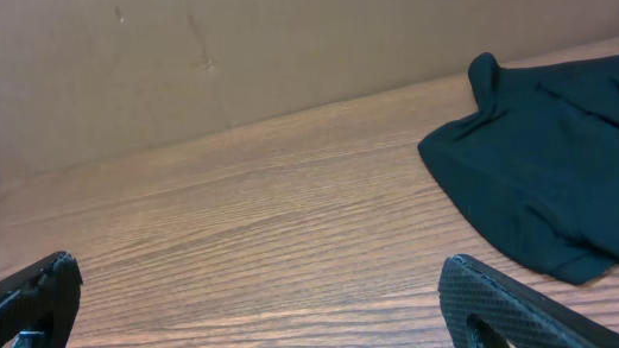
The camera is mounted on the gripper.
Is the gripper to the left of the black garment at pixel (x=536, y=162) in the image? Yes.
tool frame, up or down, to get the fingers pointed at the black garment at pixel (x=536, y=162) Down.
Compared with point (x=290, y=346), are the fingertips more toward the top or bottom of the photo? Top.
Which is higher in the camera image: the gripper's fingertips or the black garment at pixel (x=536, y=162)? The black garment at pixel (x=536, y=162).
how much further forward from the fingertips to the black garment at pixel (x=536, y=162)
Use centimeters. About 24 cm.
